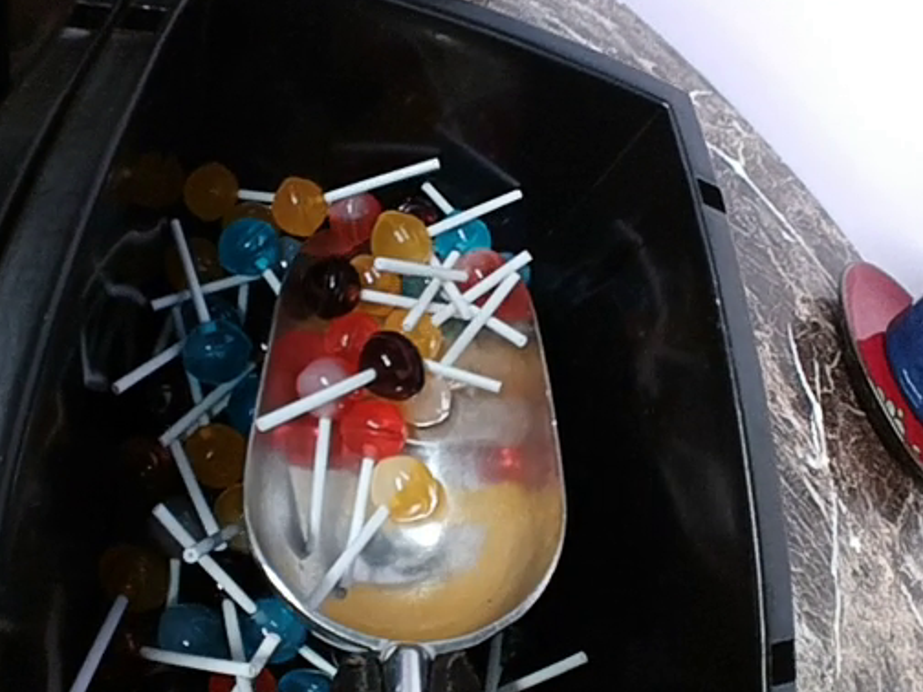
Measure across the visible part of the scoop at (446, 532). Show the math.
True size ≈ 6.1 cm
Edges: (245, 494), (558, 554)
Apparent size = sqrt((558 - 245)^2 + (554 - 494)^2) = 319 px
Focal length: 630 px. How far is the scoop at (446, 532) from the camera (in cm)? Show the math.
Distance = focal length * true size / apparent size = 630 * 6.1 / 319 = 12.0 cm
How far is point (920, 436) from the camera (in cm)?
25.9
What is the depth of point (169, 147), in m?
0.109
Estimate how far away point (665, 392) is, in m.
0.115
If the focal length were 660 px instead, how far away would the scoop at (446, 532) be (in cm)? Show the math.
Distance = focal length * true size / apparent size = 660 * 6.1 / 319 = 12.6 cm
